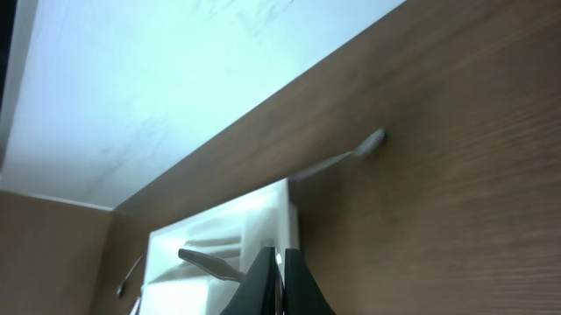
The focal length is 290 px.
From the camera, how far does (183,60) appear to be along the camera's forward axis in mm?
489

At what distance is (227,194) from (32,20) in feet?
1.350

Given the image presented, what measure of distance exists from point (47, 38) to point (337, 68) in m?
0.463

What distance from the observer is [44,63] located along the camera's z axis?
19.44 inches

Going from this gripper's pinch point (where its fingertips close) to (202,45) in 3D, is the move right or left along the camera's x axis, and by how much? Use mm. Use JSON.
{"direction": "left", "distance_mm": 123}

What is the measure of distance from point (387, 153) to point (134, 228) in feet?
2.740

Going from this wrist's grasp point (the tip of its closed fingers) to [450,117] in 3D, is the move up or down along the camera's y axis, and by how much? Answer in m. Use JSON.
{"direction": "up", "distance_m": 0.076}

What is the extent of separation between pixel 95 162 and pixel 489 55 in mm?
912

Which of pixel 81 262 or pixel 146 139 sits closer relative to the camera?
pixel 146 139

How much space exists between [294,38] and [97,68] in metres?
0.354

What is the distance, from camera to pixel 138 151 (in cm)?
76.0

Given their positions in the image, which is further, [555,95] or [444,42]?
[444,42]

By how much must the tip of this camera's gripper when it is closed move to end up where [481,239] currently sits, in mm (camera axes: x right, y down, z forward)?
(177, 37, 150)

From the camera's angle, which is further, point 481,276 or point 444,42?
point 444,42

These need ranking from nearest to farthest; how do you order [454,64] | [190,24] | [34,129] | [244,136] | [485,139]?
[485,139]
[454,64]
[190,24]
[244,136]
[34,129]

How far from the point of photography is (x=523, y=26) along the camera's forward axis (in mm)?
272

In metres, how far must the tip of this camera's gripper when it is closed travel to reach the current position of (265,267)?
0.019

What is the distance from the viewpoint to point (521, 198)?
0.767ft

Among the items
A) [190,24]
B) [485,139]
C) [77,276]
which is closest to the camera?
[485,139]

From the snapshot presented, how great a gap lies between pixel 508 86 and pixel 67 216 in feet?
4.300

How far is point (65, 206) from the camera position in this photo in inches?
41.69

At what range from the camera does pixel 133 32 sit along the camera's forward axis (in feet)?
1.447

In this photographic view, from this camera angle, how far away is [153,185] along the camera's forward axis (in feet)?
2.905

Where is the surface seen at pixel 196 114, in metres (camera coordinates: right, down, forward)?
(-0.177, -0.092, 0.619)

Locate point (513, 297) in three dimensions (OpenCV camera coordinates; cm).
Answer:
(18.3, 11.1, 22.0)

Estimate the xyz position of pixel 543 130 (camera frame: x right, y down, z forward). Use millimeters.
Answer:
(224, -22, 237)

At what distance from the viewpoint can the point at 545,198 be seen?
0.734ft
